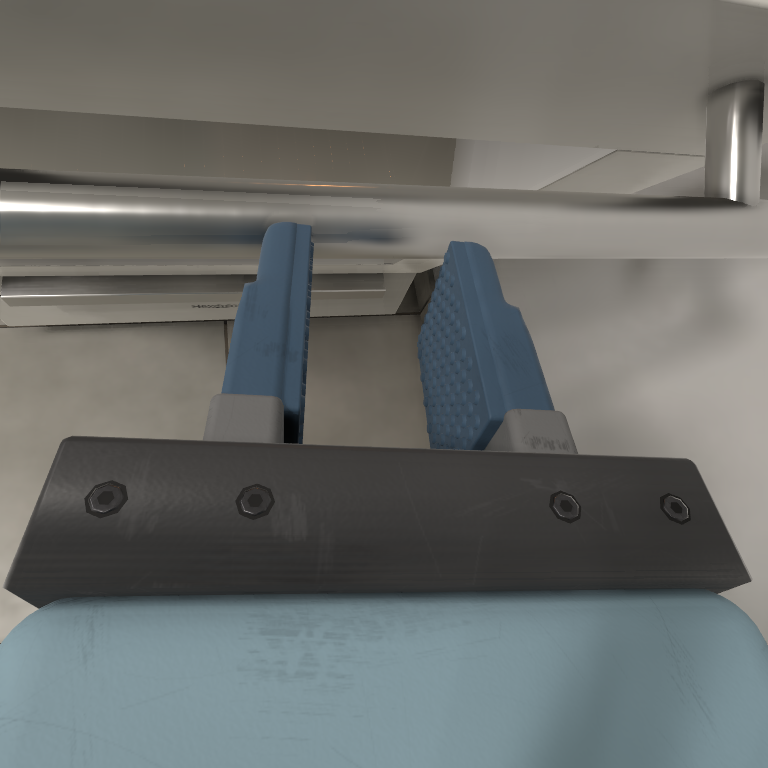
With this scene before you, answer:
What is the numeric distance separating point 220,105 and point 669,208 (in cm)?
16.2

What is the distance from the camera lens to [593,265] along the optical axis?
471 millimetres

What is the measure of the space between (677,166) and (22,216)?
301 mm

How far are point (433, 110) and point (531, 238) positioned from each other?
2.86 inches

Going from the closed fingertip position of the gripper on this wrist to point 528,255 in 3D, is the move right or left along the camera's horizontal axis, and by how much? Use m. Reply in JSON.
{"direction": "right", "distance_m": 0.051}

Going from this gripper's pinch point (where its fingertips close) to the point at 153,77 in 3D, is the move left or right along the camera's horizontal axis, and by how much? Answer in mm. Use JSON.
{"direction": "left", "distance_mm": 70}

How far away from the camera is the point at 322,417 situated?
0.816 metres

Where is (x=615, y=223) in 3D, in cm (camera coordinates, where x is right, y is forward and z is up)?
(7.6, 15.8, 5.3)

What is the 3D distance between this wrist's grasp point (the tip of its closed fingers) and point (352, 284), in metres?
0.575

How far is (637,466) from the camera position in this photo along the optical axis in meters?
0.075

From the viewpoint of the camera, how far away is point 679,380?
385mm

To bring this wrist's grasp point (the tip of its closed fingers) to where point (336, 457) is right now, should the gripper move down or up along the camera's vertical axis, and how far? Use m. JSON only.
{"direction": "down", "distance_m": 0.035}

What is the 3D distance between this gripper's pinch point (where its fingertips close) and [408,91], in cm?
8.9

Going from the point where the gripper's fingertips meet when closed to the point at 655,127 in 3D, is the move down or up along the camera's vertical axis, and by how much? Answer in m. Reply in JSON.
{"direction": "up", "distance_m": 0.087}

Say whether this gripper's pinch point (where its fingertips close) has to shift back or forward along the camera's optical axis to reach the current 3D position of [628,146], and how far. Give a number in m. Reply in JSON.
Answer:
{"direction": "forward", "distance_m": 0.103}

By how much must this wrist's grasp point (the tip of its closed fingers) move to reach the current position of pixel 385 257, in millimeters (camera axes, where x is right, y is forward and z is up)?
(4, 20, 14)

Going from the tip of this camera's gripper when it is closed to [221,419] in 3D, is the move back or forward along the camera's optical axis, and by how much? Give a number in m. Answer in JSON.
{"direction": "back", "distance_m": 0.055}

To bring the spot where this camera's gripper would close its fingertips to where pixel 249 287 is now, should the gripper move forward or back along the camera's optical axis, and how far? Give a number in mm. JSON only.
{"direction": "back", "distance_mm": 34}

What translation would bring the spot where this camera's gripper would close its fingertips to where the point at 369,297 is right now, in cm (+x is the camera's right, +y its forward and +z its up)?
(-1.8, 58.3, 10.3)

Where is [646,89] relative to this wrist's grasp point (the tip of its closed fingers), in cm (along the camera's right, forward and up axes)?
(9.9, 4.6, 8.2)
